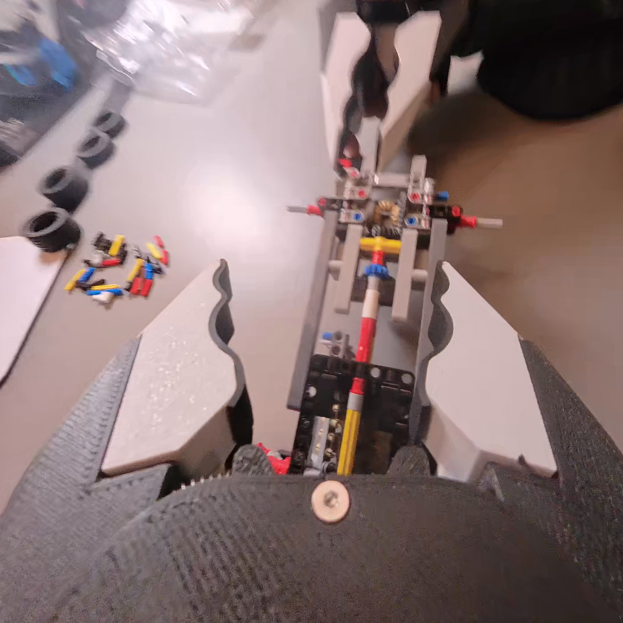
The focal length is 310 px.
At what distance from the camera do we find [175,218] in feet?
1.035

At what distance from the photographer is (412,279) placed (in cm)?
16.7

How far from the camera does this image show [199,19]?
0.409 m

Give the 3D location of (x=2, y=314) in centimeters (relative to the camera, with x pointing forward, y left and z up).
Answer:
(31.5, 28.6, 0.0)

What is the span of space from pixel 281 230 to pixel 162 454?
0.776ft

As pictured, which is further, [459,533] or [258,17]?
[258,17]

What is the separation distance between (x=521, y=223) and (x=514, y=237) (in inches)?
0.56

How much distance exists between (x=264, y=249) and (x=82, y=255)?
19.3 cm

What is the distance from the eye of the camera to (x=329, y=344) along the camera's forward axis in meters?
0.172

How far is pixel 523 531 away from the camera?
0.047 meters

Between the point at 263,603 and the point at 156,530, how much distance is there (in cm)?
1.9

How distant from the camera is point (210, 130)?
357mm

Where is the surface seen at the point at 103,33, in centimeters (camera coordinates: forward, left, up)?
(40.5, 27.3, 37.0)

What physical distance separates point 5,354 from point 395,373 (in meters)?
0.335

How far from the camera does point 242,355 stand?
24.3cm

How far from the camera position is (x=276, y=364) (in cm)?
23.4

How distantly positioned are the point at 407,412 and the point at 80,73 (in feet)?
1.977

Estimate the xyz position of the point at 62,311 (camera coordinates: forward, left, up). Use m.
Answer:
(0.303, 0.225, 0.003)

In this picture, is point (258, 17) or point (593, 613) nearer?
point (593, 613)

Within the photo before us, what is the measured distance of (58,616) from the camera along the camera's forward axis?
0.148 ft
